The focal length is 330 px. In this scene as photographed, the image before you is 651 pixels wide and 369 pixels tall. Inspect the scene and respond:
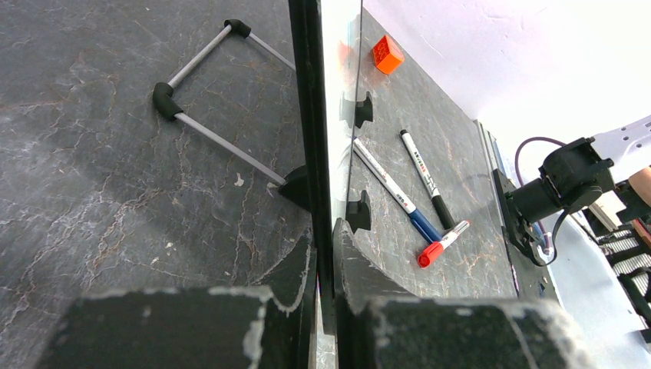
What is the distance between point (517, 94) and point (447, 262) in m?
0.587

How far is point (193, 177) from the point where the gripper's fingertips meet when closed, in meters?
0.095

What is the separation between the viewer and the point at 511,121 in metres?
0.795

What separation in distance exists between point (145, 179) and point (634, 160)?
59.0 centimetres

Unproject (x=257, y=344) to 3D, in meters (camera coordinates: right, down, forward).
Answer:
(-0.007, 0.016, 0.033)

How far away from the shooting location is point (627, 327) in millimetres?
666

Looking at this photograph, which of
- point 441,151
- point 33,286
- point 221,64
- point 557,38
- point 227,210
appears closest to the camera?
point 33,286

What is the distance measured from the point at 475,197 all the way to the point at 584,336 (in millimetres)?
249

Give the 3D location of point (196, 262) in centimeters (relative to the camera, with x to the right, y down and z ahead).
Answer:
(-6.9, 3.9, 17.1)

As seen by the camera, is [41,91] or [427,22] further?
[427,22]

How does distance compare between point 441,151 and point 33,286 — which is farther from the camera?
point 441,151

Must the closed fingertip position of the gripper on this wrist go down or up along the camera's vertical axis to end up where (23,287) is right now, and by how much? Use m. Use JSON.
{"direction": "down", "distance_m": 0.019}

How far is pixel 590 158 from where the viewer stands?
481mm

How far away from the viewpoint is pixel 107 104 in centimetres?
18.5

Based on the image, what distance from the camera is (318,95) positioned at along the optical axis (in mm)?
77

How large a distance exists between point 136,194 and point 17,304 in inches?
2.53

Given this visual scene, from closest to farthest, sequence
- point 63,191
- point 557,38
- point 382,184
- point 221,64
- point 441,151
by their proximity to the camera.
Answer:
point 63,191 < point 221,64 < point 382,184 < point 441,151 < point 557,38

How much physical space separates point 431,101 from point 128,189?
1.848 feet

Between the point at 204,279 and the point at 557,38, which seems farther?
the point at 557,38

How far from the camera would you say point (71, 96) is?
174mm

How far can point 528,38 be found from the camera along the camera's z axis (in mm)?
679

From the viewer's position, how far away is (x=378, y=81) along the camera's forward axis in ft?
1.628

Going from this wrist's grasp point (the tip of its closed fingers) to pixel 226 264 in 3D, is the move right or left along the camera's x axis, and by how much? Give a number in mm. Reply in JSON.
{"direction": "left", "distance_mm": 55}

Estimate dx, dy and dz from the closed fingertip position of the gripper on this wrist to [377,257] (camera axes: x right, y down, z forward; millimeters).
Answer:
(39, 40, 120)

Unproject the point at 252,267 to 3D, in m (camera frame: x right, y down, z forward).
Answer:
(-0.045, 0.047, 0.191)

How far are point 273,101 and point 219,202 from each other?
0.408ft

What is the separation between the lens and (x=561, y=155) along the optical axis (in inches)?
19.82
